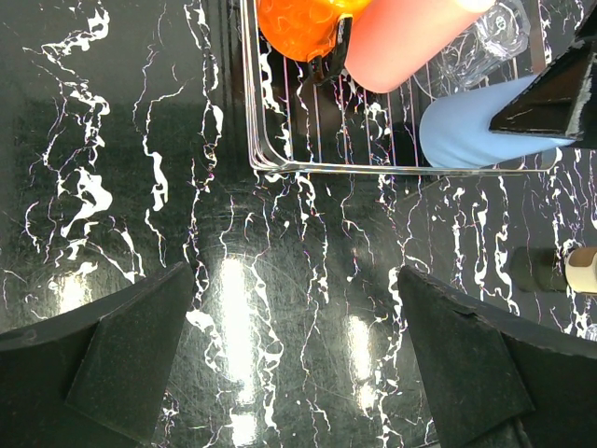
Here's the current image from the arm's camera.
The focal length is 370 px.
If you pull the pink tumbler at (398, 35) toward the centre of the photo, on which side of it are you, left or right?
left
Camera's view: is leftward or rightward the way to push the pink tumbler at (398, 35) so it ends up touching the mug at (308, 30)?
leftward
